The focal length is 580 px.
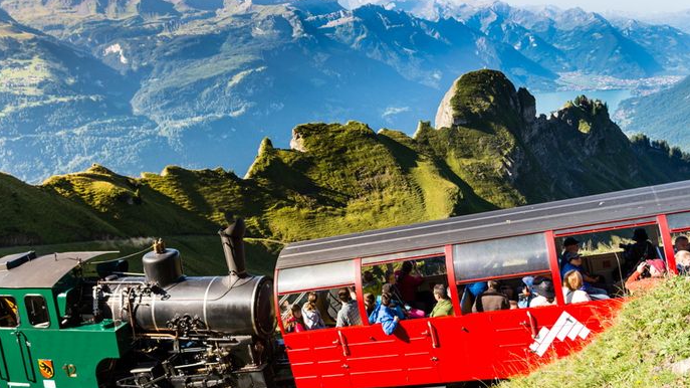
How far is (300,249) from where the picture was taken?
50.5 feet

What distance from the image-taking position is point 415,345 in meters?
14.0

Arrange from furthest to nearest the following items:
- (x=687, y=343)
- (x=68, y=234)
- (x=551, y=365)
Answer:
(x=68, y=234) > (x=551, y=365) > (x=687, y=343)

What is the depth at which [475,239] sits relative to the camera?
44.2 feet

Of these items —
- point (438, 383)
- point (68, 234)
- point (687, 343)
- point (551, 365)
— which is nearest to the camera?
point (687, 343)

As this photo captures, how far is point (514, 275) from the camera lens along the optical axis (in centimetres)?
1301

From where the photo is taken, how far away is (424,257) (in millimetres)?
13696

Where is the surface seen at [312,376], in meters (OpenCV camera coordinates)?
(-0.84, 4.74, 14.95)

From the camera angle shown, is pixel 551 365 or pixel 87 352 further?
pixel 87 352

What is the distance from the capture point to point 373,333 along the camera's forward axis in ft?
46.5

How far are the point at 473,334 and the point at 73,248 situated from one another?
65.2 m

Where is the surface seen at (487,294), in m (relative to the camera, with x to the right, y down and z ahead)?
(3.35, 2.36, 13.67)

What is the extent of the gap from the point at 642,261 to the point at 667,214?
1555mm

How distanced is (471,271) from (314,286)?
386 centimetres

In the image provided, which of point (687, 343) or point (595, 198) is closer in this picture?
point (687, 343)

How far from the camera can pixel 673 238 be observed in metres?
12.8

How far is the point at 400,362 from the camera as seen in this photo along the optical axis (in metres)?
14.2

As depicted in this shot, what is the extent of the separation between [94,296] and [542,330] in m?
12.2

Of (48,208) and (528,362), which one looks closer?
(528,362)

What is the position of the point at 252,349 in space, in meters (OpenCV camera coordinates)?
(-2.47, 4.15, 15.38)

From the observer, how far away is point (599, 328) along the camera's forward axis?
12.6 m

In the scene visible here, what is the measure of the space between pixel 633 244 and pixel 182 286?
468 inches

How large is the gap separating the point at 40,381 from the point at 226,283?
637cm
